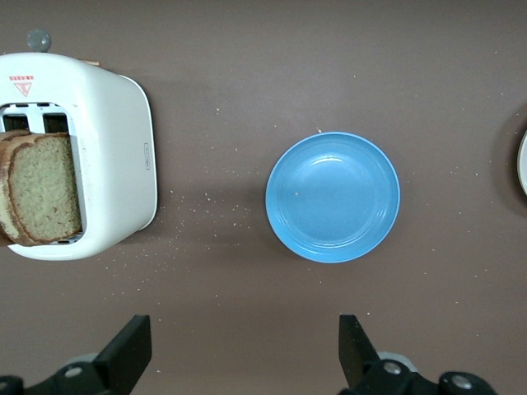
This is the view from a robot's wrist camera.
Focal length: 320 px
The left/right gap between the gripper fingers and the toaster at (x=107, y=164) measures 6in to the left.
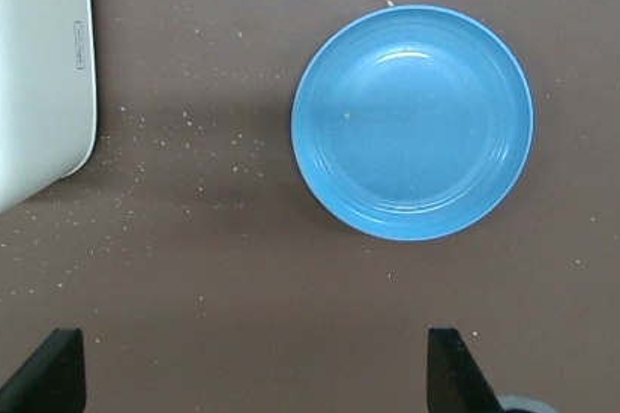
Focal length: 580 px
The left/right gap between the gripper fingers and the toaster at (x=20, y=53) measures 6in to the left.
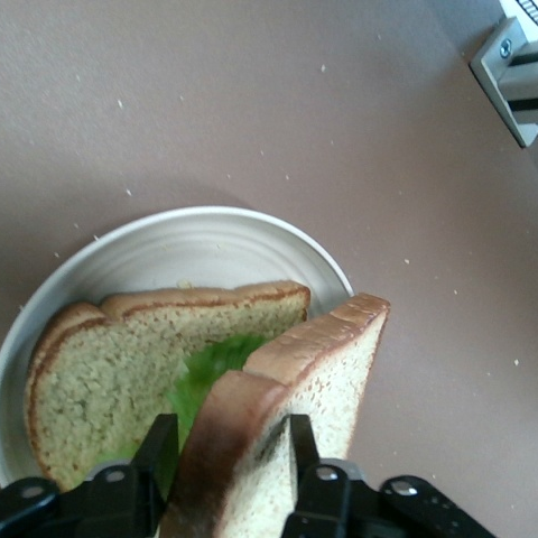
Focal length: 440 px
The left/right gap between the gripper fingers and the beige plate at (x=177, y=219) measures 1in to the left.
